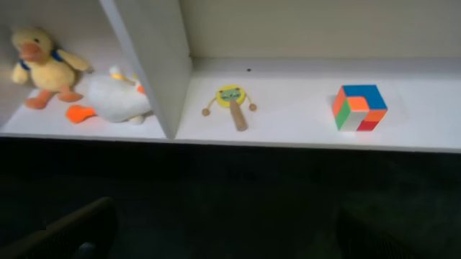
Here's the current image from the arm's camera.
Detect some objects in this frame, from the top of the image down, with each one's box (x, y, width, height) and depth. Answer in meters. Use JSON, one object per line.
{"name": "yellow plush duck", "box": [12, 28, 80, 81], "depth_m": 0.408}
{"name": "white plush duck", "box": [66, 66, 85, 58], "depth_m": 0.349}
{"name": "colorful puzzle cube", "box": [333, 85, 55, 46], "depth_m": 0.322}
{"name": "yellow wooden rattle drum", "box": [202, 85, 54, 46], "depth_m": 0.405}

